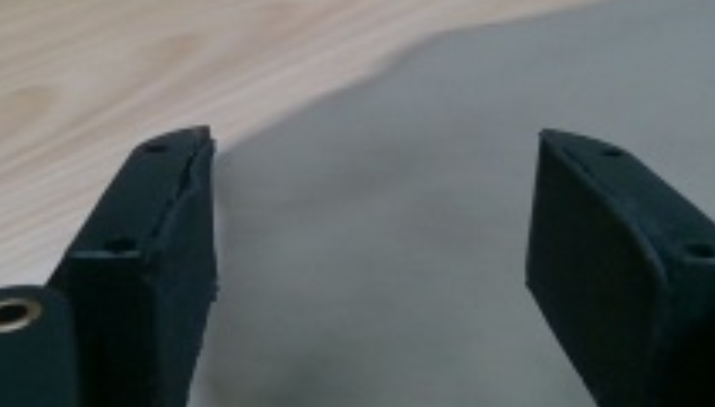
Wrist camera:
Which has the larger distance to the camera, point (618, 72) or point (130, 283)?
Looks like point (618, 72).
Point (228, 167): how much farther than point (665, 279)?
by 13.4cm
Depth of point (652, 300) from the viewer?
About 7.8cm from the camera.
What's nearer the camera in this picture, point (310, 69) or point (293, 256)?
Point (293, 256) is nearer the lens.
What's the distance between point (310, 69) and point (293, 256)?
The distance is about 6.8cm.
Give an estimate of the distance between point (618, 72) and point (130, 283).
I get 22.7cm.
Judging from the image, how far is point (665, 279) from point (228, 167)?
About 15.1cm.
